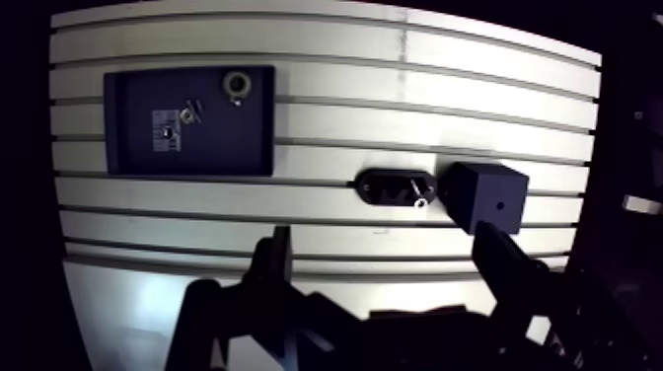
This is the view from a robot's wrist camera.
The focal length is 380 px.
the black holder depth (from camera): 0.45 metres
length of the black holder: 0.11 metres
depth at the counter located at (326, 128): 0.45 metres
the bolt z distance from camera: 0.45 metres
the black holder_width: 0.04 metres
